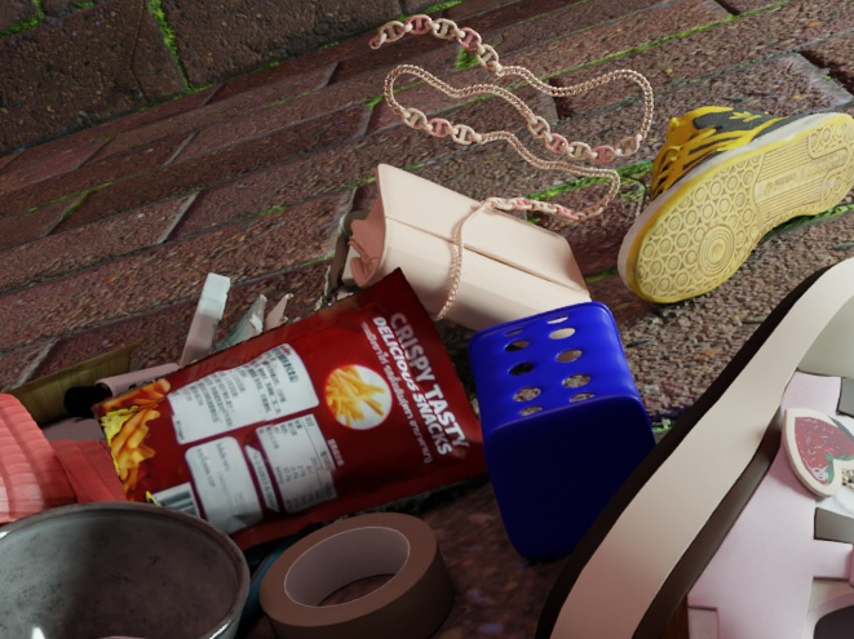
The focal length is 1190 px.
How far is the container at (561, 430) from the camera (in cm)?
61.8
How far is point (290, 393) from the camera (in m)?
0.646
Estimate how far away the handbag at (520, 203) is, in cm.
75.8
